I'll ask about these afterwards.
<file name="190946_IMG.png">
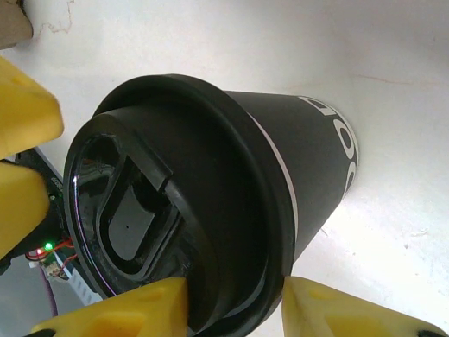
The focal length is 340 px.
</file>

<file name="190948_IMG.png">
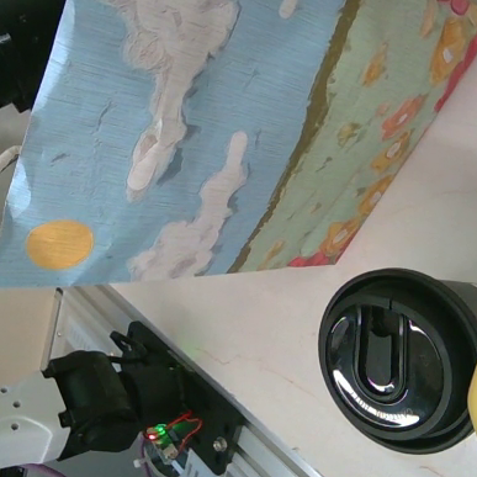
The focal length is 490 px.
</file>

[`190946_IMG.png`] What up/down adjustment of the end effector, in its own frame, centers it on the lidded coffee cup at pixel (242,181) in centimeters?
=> Around 3 cm up, I think.
